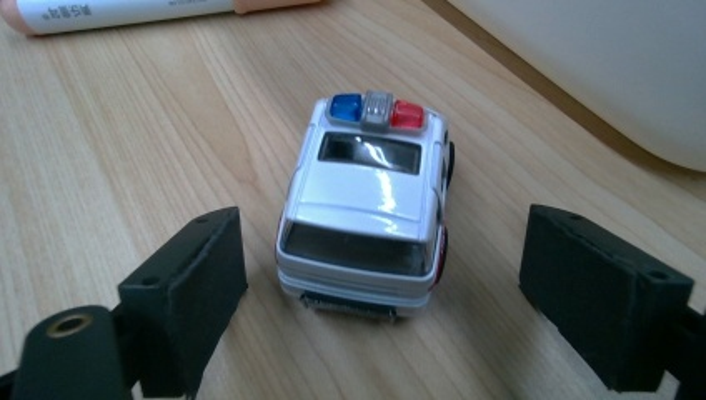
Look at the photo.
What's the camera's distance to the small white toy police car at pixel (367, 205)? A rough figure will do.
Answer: I'd estimate 3 in.
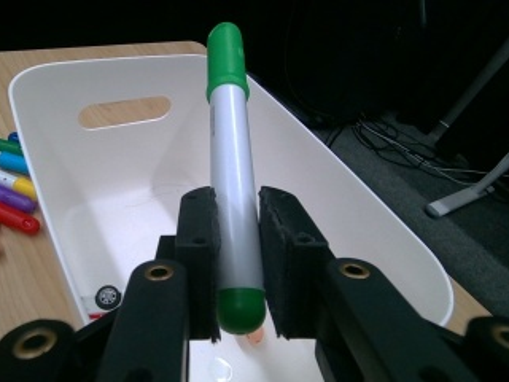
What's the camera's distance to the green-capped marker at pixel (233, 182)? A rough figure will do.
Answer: I'd estimate 4 in.
